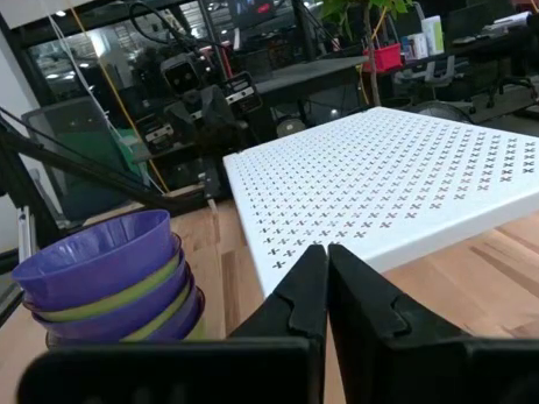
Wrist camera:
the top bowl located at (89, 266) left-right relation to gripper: left
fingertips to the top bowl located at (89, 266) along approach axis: 0.121 metres
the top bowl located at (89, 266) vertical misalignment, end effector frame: 0.076 metres down
